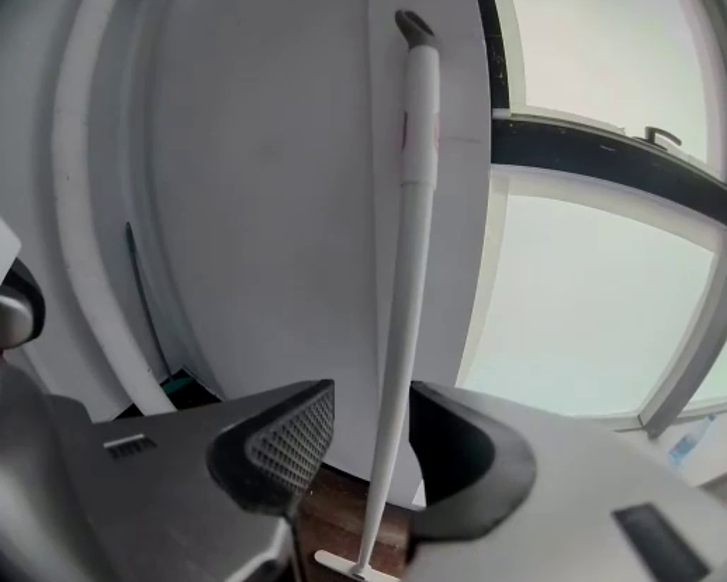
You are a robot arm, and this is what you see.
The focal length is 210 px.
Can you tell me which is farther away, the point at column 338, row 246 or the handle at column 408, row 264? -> The point at column 338, row 246.
